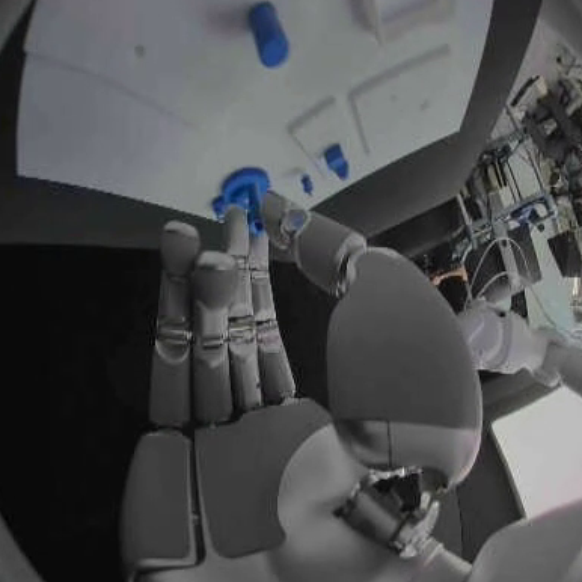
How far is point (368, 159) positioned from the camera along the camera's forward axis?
0.838 ft

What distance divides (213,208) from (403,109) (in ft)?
0.810

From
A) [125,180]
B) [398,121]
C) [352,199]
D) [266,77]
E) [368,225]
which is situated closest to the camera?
[266,77]

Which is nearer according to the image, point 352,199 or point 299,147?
point 299,147

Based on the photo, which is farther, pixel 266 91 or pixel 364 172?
pixel 364 172

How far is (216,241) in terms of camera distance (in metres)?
0.359

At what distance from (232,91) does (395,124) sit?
7.40 inches

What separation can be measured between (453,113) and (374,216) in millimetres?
328

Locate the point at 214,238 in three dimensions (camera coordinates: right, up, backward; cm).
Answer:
(-13.8, 7.5, -34.7)

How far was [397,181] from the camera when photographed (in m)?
0.349

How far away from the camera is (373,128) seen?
19.5cm

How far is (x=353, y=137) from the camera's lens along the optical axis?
20.6cm

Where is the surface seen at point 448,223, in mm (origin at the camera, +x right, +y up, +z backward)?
(1062, 358, -1087)

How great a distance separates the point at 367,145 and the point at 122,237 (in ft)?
1.165

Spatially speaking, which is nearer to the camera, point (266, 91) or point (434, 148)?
point (266, 91)

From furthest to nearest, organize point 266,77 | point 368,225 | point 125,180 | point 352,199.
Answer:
point 368,225
point 352,199
point 125,180
point 266,77

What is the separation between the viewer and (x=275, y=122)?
166 mm

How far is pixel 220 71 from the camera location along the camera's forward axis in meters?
0.106

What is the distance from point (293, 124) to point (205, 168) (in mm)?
97

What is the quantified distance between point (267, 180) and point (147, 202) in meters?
0.148

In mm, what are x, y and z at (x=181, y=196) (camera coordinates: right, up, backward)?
(-131, 89, -212)

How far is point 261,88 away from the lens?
5.10 inches

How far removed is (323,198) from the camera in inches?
13.18
